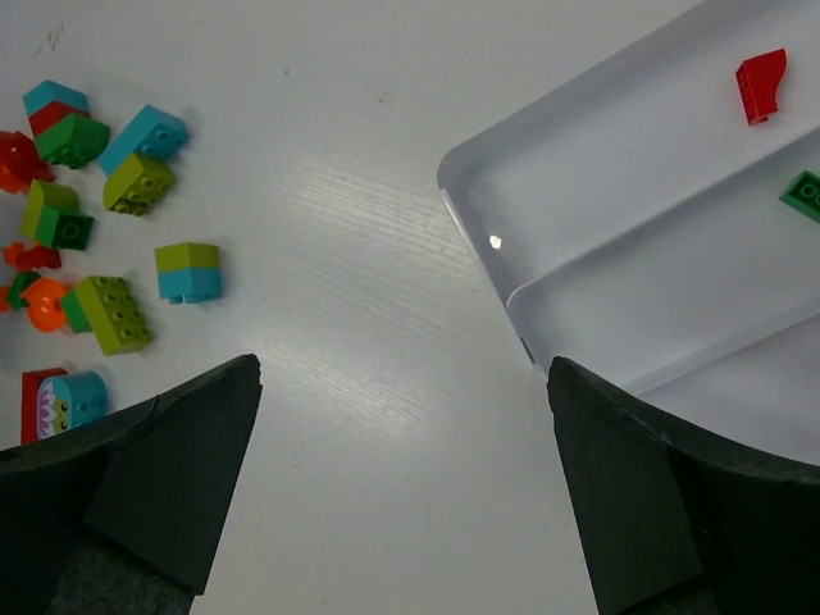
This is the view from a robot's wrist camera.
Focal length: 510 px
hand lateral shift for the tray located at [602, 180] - 11.4 cm right
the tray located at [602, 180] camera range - 30.2 cm
